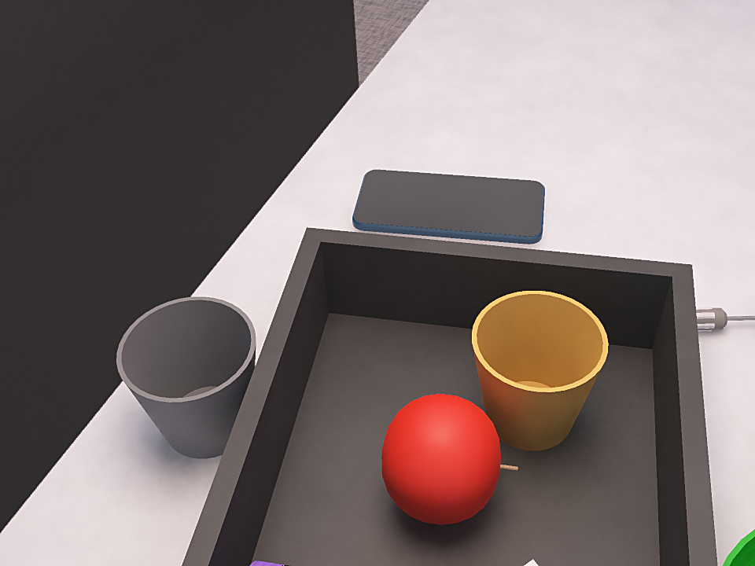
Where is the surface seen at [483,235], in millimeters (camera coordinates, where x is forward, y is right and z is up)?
(706, 85, 38)

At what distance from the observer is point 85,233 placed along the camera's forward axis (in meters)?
0.959

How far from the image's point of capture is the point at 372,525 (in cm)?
53.2

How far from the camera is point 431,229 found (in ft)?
2.335

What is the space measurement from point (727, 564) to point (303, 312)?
290 millimetres

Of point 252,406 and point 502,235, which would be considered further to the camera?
point 502,235

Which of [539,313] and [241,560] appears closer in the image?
[241,560]

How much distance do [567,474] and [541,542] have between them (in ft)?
0.167

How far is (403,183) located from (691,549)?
0.407 m

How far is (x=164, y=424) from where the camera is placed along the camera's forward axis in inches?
21.31

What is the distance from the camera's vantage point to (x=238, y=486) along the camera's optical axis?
0.477m

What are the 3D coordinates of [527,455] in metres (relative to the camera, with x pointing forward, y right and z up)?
(0.563, 0.096, -0.110)

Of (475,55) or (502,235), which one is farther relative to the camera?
(475,55)

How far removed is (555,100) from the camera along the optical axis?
2.780 feet

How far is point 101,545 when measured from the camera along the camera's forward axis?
53.4 centimetres

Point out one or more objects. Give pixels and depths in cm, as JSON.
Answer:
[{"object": "cup", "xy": [188, 366], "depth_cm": 59.8}]

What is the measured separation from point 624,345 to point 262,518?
278 millimetres

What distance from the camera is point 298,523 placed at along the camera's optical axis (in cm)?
53.5
